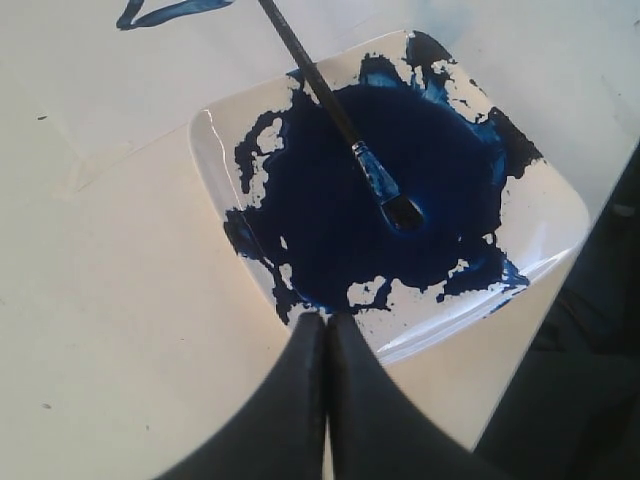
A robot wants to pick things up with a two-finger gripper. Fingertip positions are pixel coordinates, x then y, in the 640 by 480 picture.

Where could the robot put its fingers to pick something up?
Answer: [[341, 170], [386, 152]]

